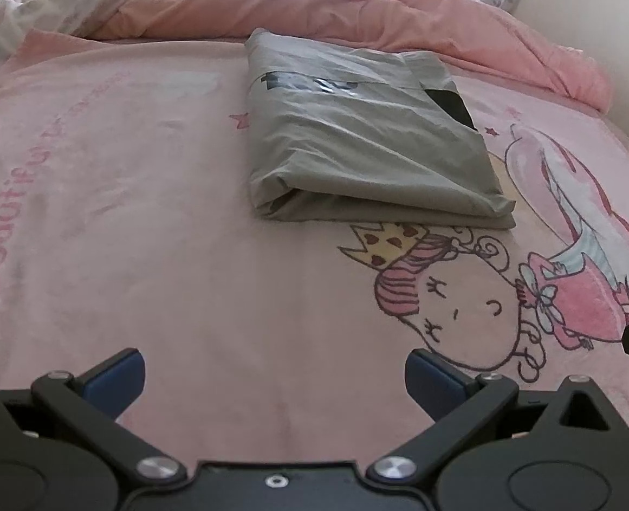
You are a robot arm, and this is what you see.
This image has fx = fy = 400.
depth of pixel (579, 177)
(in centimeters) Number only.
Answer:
52.8
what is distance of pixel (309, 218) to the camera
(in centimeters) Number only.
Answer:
35.9
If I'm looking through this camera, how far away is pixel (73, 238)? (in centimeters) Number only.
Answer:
30.3
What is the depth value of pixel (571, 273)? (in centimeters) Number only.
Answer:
37.4
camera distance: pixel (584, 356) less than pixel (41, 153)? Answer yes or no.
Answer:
Yes.
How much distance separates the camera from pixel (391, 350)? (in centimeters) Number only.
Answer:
28.5
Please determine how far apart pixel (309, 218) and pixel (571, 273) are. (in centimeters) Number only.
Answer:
29.4
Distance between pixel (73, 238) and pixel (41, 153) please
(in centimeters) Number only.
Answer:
16.0
